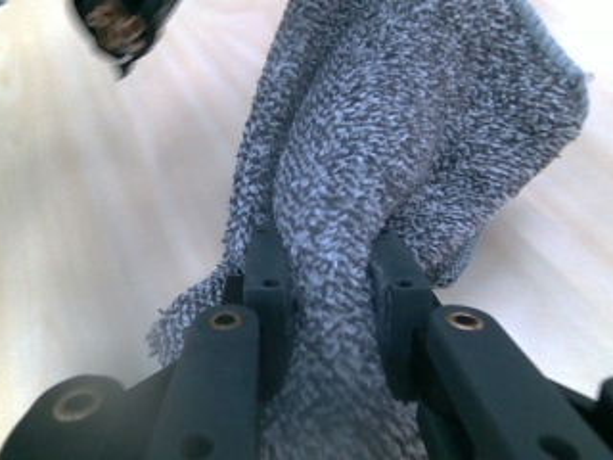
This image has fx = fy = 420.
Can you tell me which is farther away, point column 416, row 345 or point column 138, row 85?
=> Point column 138, row 85
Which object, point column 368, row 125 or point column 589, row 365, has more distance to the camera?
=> Point column 589, row 365
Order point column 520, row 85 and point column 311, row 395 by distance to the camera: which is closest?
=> Point column 311, row 395
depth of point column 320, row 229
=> 87 mm
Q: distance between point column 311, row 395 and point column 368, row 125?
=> 56 mm
